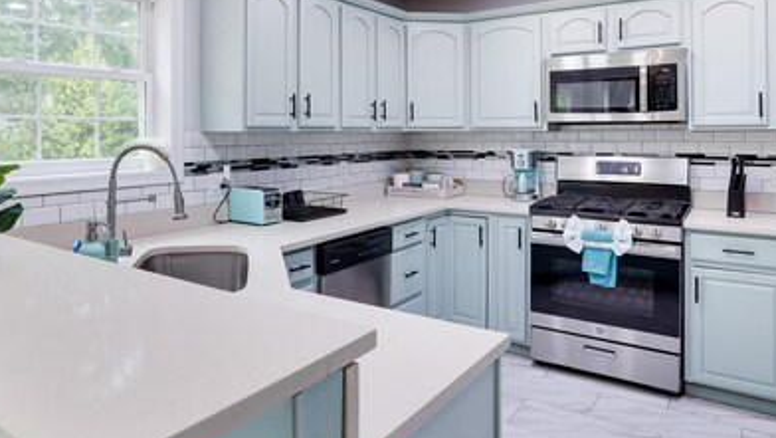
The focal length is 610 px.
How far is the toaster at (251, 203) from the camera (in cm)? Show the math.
Opposite edges: (226, 205), (282, 205)
Physical size ~ 28.4 cm
Size in the image = 282 - 226 = 56 px
Distance = focal length * physical size / size in the image = 610 * 28.4 / 56 = 309.4 cm
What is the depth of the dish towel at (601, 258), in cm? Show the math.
Opposite edges: (601, 229), (599, 286)
Physical size ~ 31.4 cm
Size in the image = sqrt((601 - 599)**2 + (286 - 229)**2) = 57 px
Distance = focal length * physical size / size in the image = 610 * 31.4 / 57 = 336.0 cm
